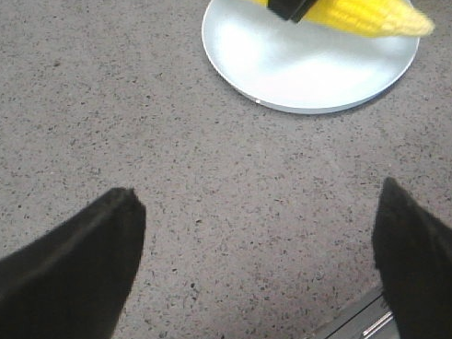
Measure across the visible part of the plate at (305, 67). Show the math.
True size ≈ 15.8 cm
Opposite edges: (203, 39), (392, 84)
Size in the image = sqrt((392 - 203)^2 + (84 - 39)^2) = 194 px
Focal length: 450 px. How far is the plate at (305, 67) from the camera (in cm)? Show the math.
Depth = focal length * true size / size in the image = 450 * 15.8 / 194 = 36.6 cm
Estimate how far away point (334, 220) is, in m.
0.301
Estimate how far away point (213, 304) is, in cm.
27.4
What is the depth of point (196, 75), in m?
0.383
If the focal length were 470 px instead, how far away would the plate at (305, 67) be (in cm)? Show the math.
Depth = focal length * true size / size in the image = 470 * 15.8 / 194 = 38.3 cm
